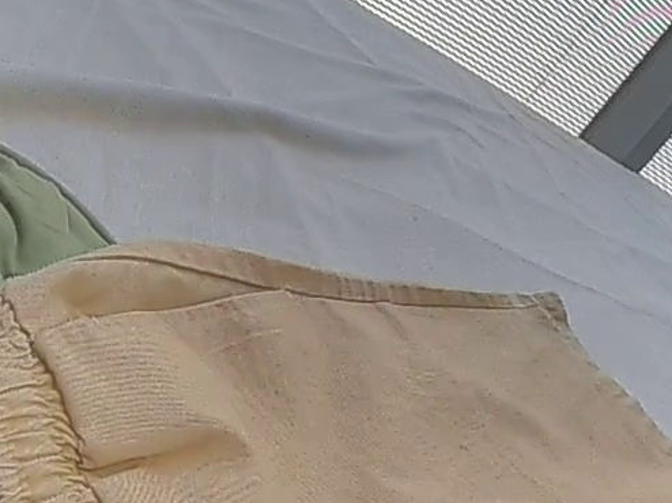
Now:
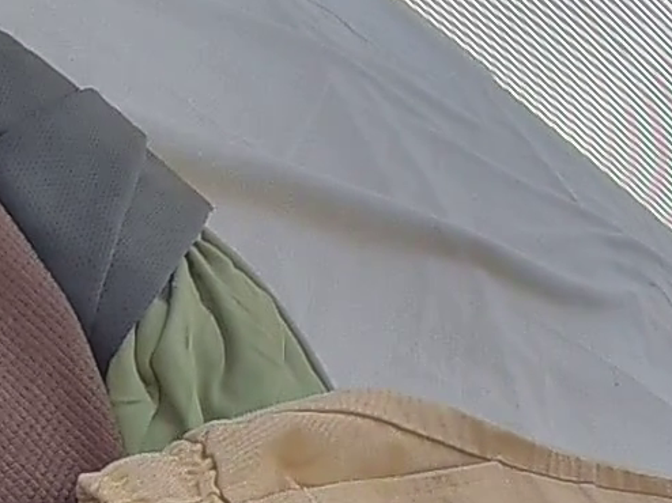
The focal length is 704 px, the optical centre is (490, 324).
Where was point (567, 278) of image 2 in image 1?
[361, 132]
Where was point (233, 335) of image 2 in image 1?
[20, 215]
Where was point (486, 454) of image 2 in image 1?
[271, 284]
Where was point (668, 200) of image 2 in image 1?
[479, 50]
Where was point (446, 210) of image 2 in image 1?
[230, 88]
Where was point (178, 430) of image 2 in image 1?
out of view
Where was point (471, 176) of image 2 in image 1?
[256, 54]
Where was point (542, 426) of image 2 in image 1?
[337, 260]
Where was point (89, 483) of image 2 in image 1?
out of view
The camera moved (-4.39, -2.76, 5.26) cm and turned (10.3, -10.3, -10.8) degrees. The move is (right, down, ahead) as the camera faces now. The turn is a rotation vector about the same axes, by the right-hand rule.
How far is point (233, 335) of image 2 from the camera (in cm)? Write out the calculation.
Match in image 1: (20, 215)
Lens distortion: too large to triangulate
Depth by eye ~ 21.5 cm
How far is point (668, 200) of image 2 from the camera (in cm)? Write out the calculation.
Match in image 1: (479, 50)
Lens distortion: too large to triangulate
Depth by eye ~ 135.5 cm
